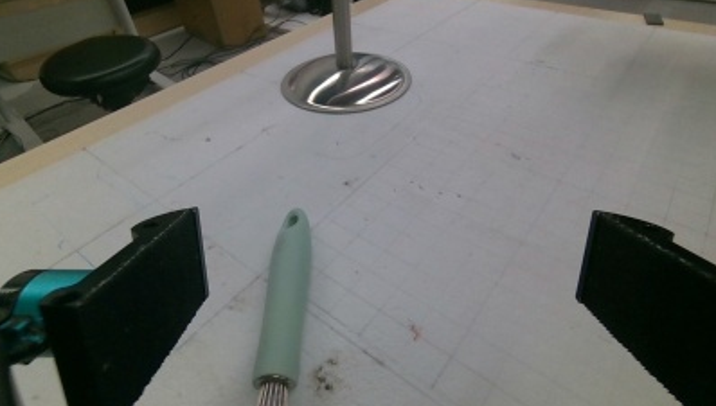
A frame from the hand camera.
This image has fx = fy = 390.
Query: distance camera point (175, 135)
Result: 38.8 cm
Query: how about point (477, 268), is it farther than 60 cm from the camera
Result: No
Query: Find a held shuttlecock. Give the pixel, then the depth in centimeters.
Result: I don't see any held shuttlecock in this image.
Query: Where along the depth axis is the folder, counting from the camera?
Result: I can't spot any folder.
